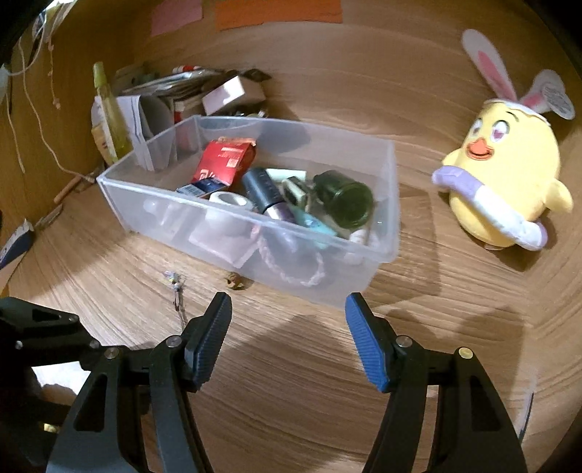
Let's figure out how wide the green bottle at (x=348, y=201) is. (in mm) 40 millimeters
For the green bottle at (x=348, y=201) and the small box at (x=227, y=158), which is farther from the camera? the small box
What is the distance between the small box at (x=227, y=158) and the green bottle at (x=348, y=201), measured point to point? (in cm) 14.5 centimeters
